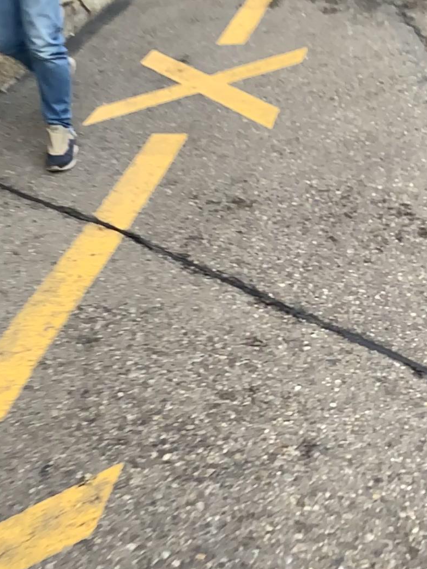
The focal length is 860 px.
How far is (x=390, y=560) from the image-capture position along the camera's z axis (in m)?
1.55

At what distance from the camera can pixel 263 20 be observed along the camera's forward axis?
4756 mm

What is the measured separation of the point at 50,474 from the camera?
1833 millimetres

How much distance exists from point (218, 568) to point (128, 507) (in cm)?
25

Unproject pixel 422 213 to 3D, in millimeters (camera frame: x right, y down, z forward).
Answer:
(670, -229, 2750)

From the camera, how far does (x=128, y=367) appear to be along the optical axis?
7.03 feet

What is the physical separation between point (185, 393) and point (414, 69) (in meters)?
2.45

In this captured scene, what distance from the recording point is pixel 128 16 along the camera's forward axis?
5078 millimetres

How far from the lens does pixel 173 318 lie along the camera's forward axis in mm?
2317

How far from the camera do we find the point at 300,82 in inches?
153

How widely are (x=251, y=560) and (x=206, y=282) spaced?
40.7 inches

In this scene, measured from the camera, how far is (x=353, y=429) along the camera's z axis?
1879mm

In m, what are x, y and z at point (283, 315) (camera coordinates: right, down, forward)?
(0.19, 0.08, 2.29)

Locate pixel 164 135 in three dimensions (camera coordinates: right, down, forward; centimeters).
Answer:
(-19, -59, 347)

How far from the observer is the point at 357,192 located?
291 cm
